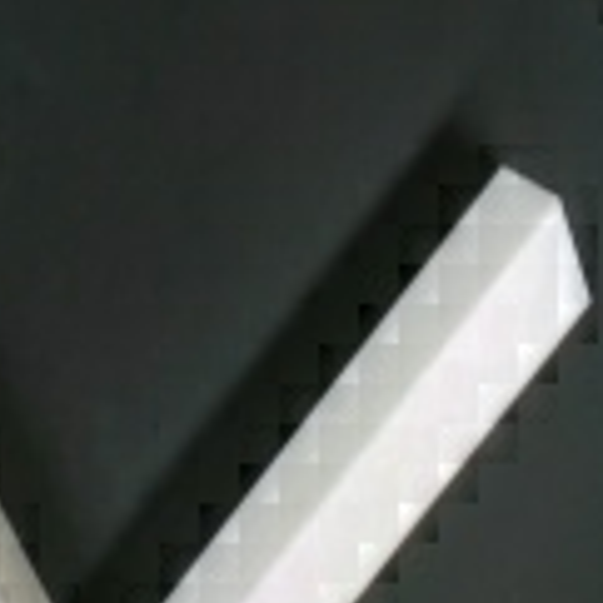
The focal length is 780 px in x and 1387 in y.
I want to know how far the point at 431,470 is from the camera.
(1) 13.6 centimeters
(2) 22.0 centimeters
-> 2
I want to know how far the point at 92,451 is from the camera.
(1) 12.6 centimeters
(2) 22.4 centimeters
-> 2
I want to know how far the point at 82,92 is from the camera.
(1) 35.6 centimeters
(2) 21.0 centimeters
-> 2
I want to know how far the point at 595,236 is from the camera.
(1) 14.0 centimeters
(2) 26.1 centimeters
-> 2
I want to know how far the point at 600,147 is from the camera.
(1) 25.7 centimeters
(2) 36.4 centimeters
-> 1
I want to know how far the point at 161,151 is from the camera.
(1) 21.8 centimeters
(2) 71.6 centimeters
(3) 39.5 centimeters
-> 1
